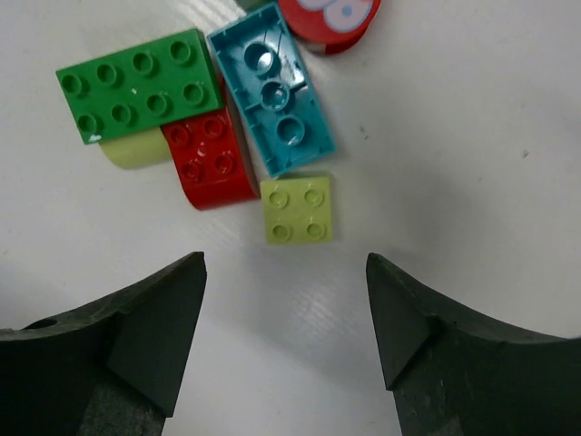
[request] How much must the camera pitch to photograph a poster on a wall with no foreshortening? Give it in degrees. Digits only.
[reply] 72
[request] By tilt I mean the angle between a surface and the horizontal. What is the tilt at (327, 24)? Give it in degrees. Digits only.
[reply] 2
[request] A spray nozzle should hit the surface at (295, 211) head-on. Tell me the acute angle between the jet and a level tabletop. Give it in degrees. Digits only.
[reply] 89
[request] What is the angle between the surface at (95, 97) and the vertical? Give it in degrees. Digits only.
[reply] 90
